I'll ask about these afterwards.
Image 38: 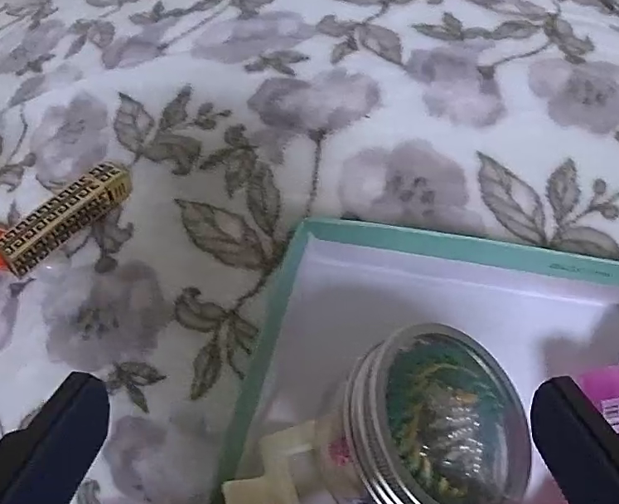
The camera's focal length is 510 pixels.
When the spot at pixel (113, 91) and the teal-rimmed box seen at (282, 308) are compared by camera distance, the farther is the spot at pixel (113, 91).
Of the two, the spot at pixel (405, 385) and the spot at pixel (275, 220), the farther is the spot at pixel (275, 220).
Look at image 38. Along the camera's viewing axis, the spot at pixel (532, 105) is 248 millimetres out.
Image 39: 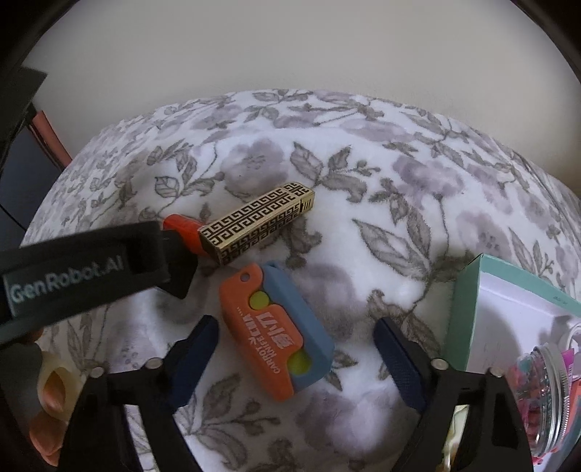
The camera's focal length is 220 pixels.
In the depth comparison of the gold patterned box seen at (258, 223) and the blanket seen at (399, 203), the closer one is the gold patterned box.
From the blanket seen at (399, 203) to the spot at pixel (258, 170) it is 120 millimetres.
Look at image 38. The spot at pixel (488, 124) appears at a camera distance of 247 millimetres.
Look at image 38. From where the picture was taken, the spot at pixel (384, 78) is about 271 millimetres away.
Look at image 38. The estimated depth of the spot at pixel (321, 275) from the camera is 221 millimetres.
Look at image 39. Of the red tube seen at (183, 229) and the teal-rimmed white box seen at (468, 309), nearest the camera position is the teal-rimmed white box.
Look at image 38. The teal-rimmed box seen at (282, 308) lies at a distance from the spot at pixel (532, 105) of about 171 millimetres.
